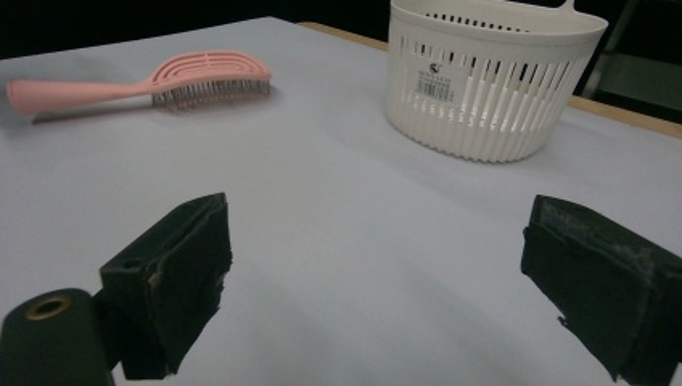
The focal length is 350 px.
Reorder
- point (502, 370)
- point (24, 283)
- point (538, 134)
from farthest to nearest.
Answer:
point (538, 134)
point (24, 283)
point (502, 370)

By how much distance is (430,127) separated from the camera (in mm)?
285

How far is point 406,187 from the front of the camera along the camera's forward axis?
0.257 m

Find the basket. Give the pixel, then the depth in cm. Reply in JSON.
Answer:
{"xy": [489, 76], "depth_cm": 23.6}

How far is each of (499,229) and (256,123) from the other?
227 mm

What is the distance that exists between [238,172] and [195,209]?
19.2cm

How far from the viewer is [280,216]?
0.229 meters

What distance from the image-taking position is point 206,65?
356 mm

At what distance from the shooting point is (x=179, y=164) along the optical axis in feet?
0.894

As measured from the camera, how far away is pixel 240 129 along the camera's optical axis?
1.047ft

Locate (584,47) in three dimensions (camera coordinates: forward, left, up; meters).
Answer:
(0.231, -0.162, 0.096)

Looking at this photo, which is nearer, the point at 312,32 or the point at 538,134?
the point at 538,134

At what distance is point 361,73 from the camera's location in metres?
0.442

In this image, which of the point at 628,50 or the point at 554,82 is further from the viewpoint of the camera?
the point at 628,50

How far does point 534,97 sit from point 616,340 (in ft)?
0.733

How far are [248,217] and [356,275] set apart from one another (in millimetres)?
82

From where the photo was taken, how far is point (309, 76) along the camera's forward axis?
42.7 centimetres

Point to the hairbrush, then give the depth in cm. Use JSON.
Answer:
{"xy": [140, 87], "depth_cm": 32.8}

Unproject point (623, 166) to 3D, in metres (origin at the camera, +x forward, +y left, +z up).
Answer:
(0.286, -0.233, 0.021)
